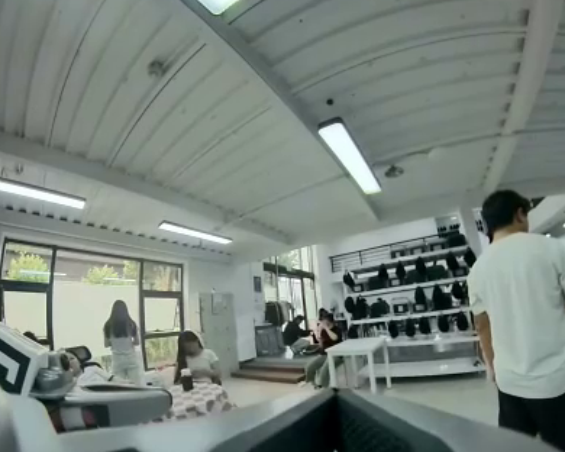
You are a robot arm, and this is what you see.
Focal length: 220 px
From the look of it, the spot at pixel x=349, y=332 is 2.97 meters from the camera.
A string stretched from the spot at pixel x=441, y=191 to the spot at pixel x=367, y=371 would measure 3.32 meters.
The scene depth at the spot at pixel x=473, y=364 is 1.83 meters.
Of the spot at pixel x=441, y=191 and the spot at pixel x=415, y=281, the lower depth value goes to the spot at pixel x=415, y=281.
Between the spot at pixel x=367, y=371 and the spot at pixel x=439, y=365, the more distant from the lens is the spot at pixel x=367, y=371.
The camera is separated from the spot at pixel x=432, y=242 by 2.82 meters.
